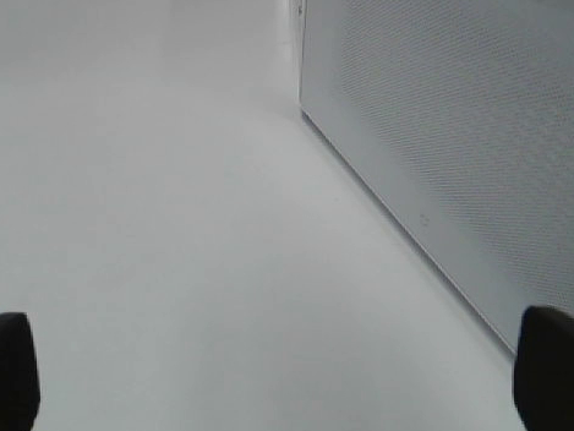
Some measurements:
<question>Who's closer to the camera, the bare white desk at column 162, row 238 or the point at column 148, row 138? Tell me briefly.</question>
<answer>Looks like the bare white desk at column 162, row 238.</answer>
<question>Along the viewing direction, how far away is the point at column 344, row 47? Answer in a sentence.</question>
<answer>Its depth is about 17.2 inches.</answer>
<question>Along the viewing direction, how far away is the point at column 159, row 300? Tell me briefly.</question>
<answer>16.2 inches, roughly.</answer>
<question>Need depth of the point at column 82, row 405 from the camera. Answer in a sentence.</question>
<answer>It's roughly 14.3 inches from the lens.</answer>
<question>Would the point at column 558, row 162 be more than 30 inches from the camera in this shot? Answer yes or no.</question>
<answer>no</answer>
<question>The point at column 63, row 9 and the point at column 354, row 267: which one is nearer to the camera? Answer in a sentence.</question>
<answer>The point at column 354, row 267 is the nearer one.</answer>
